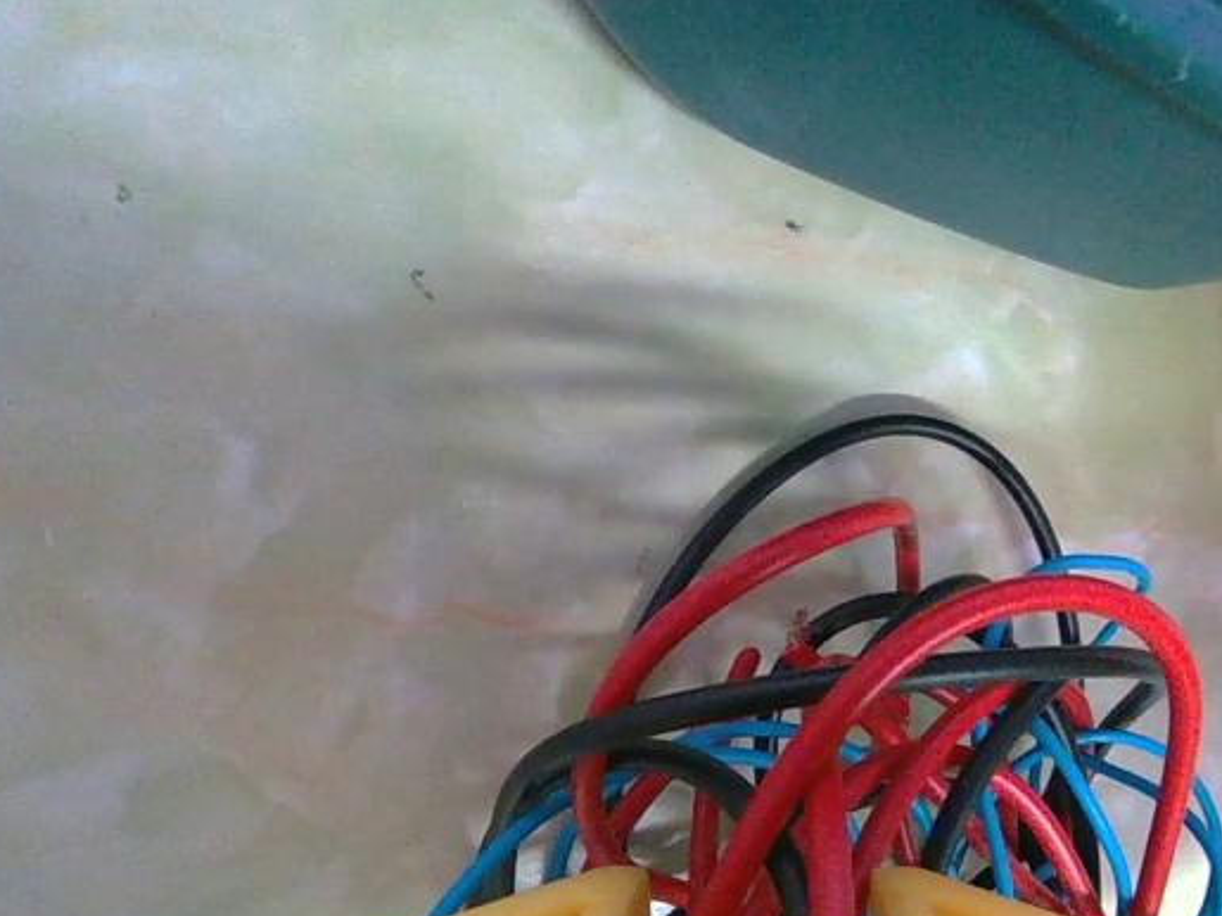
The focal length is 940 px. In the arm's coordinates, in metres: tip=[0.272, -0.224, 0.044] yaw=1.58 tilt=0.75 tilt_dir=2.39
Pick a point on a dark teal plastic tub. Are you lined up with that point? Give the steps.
Dark teal plastic tub: pixel (1130, 138)
Spot straight below the gripper: (758, 855)
Offset right in the image ≈ 0.031 m
Offset up in the image ≈ 0.073 m
Image right, in the arm's axes = (cos(yaw), sin(yaw)) = (cos(1.58), sin(1.58)) = (-0.009, 1.000)
Image up, in the arm's axes = (-sin(yaw), cos(yaw)) = (-1.000, -0.009)
Move = offset right × image right + offset up × image up = 0.031 × (-0.009, 1.000) + 0.073 × (-1.000, -0.009) = (-0.073, 0.030) m
New position = tip + move = (0.272, -0.224) + (-0.073, 0.030) = (0.199, -0.194) m
Distance to move = √((-0.073)² + 0.030²) = 0.079 m
Lined up (within 0.02 m)? 0.079 ≥ 0.02, so no
